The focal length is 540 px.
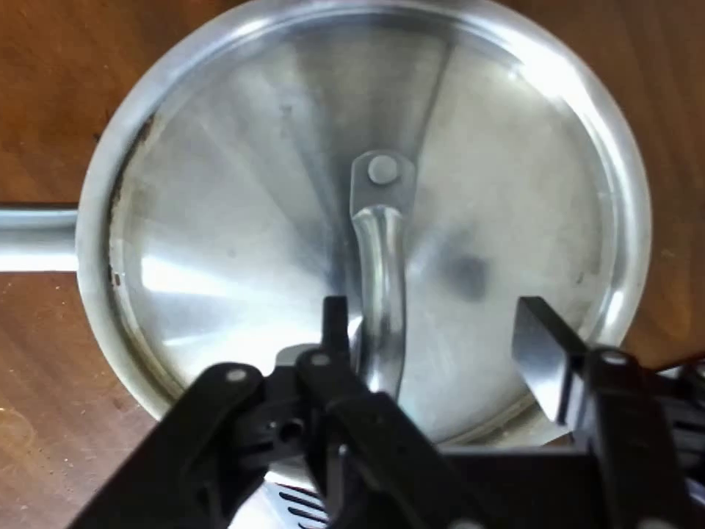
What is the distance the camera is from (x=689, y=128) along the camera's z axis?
258 mm

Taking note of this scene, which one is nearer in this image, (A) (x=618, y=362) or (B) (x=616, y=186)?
(A) (x=618, y=362)

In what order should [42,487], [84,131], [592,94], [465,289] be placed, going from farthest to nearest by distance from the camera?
[42,487], [84,131], [465,289], [592,94]

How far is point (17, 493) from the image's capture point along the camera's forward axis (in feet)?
1.09

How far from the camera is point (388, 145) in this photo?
16.0cm

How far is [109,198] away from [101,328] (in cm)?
4.6

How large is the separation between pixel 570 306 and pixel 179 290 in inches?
5.27

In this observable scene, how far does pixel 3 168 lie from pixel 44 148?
2.3 cm

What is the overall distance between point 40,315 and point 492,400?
0.765 ft

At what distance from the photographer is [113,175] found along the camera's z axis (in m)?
0.16

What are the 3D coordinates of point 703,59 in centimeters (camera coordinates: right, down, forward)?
(15.6, -9.1, 24.6)

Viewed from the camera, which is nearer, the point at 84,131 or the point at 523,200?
the point at 523,200

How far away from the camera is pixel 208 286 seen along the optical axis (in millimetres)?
177

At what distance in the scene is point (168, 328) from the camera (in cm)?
18.4

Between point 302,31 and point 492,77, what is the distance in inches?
2.19

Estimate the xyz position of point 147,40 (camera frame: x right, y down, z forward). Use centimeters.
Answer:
(-8.8, -9.7, 23.0)

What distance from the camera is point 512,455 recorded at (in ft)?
0.32

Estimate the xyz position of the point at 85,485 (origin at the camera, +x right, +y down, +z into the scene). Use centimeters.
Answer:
(-16.8, 13.9, 33.3)

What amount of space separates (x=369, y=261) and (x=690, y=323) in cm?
23.6

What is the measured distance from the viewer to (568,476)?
91mm

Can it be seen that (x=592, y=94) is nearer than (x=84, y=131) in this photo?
Yes

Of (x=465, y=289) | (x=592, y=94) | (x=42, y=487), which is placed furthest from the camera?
(x=42, y=487)

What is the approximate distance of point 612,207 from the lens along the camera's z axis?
0.18 metres
